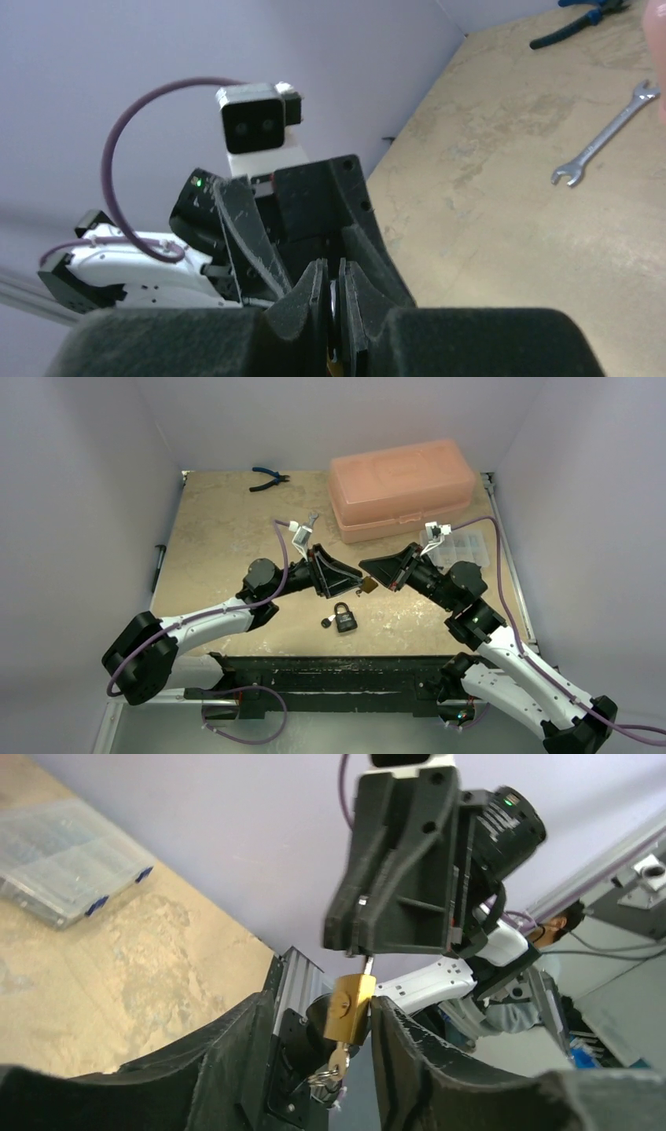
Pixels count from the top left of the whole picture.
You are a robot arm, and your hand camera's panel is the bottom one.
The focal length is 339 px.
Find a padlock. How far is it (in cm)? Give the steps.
Position in the image: (351, 1007)
Edge pixels: (342, 1042), (356, 974)
Size in the image = sqrt((356 - 342)^2 + (1042 - 974)^2) = 69 px
Actual size: about 3.1 cm
Distance = focal length * actual size / size in the image = 339 * 3.1 / 69 = 15.2 cm
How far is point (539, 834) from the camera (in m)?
0.246
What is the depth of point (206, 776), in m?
0.591
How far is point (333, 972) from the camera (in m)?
0.802
